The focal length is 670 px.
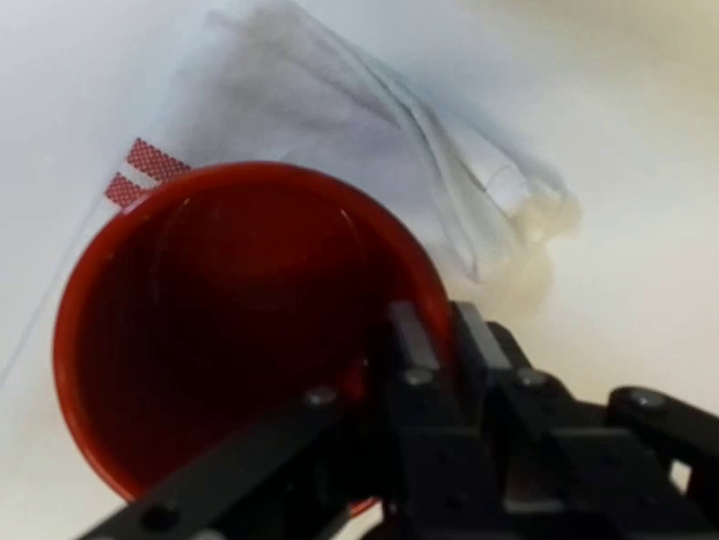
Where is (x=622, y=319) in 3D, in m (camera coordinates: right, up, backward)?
(0.101, -0.019, -0.267)

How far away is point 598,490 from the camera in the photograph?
0.095m

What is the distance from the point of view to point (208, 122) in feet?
0.795

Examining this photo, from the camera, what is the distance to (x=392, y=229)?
15.9 centimetres

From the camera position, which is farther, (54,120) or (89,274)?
(54,120)

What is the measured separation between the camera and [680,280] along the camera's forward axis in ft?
0.877

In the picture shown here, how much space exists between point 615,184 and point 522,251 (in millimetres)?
42

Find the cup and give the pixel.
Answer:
(260, 245)

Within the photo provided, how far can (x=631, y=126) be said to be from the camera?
10.06 inches

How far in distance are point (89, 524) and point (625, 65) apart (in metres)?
0.282

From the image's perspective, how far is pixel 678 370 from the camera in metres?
0.272

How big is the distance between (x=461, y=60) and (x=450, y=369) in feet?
0.438

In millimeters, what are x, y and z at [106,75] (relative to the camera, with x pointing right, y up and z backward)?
(-93, 71, -241)

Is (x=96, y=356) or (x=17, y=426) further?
(x=17, y=426)

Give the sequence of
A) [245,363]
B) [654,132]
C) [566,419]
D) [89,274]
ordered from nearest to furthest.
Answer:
[566,419]
[89,274]
[245,363]
[654,132]

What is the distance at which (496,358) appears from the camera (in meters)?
0.142

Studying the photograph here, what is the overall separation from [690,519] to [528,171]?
0.176 meters

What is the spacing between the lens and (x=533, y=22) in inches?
9.71
